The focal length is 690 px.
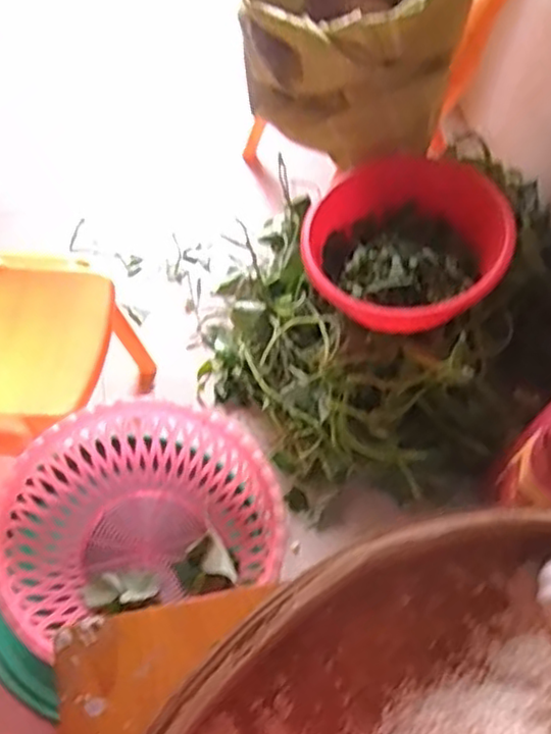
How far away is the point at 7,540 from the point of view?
62.2 cm

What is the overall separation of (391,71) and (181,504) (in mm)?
815

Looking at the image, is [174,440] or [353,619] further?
[174,440]

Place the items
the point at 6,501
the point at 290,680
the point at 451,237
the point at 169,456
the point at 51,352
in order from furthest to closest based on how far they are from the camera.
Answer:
the point at 451,237 > the point at 51,352 > the point at 169,456 > the point at 6,501 > the point at 290,680

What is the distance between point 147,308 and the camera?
138.6 centimetres

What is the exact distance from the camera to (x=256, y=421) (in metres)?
1.224

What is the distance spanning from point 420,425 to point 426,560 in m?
0.674

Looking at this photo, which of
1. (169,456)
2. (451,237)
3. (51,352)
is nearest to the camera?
(169,456)

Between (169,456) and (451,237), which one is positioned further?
(451,237)

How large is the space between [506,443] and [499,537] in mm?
636

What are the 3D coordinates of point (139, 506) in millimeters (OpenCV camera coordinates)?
(-146, 150, 721)

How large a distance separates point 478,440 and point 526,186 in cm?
57.8

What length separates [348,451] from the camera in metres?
1.109

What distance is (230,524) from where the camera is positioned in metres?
0.696

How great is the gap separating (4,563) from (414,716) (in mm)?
386

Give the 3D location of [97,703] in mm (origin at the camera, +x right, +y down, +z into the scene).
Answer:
(-119, 225, 430)

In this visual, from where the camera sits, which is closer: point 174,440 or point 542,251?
point 174,440

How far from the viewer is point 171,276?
4.646 feet

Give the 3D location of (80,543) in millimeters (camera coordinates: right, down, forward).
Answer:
(-204, 184, 690)

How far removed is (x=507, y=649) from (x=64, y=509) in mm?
447

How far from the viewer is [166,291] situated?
141.0 centimetres

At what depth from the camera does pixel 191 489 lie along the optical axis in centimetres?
72.2

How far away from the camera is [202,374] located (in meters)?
1.264
